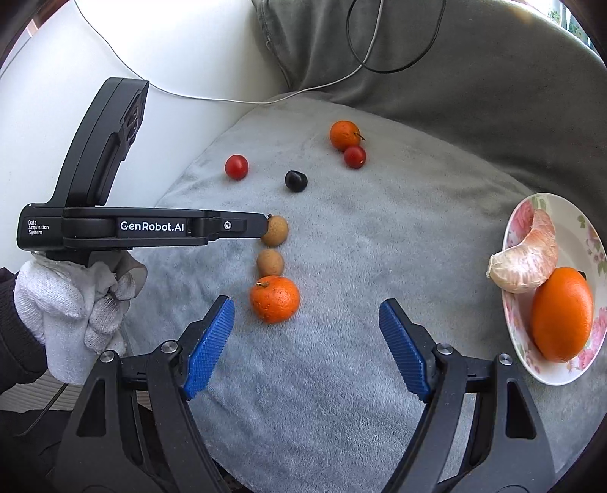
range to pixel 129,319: 235 millimetres
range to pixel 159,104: 251 millimetres
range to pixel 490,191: 181 millimetres
